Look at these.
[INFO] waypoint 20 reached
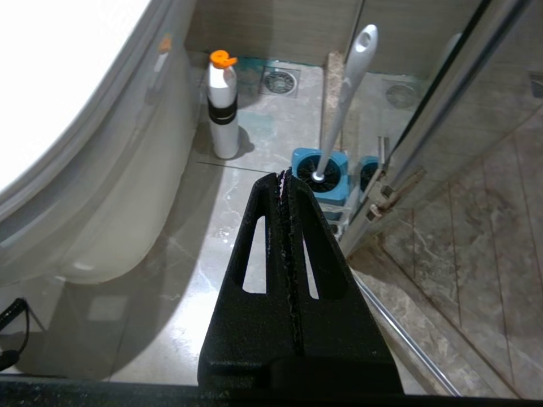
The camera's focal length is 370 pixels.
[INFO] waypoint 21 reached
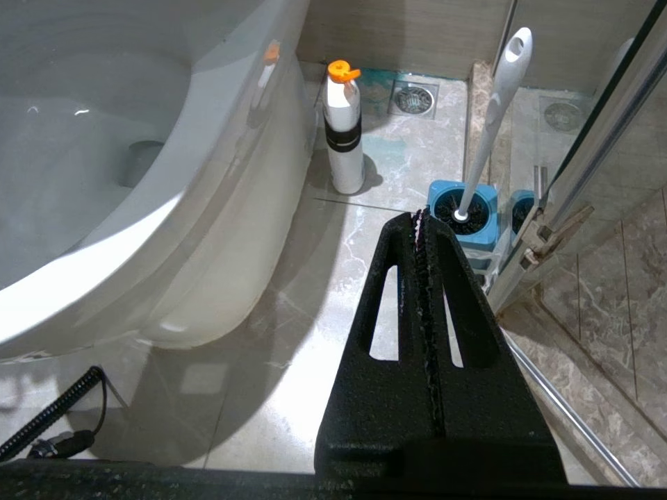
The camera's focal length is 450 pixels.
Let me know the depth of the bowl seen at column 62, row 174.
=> Estimated at 58.5cm.
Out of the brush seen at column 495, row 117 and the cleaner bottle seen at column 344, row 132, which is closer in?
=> Should be the brush.
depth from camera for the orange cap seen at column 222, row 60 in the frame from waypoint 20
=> About 60.5cm.
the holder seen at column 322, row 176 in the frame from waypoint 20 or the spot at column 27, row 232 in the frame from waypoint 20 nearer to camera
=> The spot at column 27, row 232 in the frame from waypoint 20 is nearer.
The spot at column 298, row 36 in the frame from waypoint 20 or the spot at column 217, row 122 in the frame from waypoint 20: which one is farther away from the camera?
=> The spot at column 298, row 36 in the frame from waypoint 20 is further away.
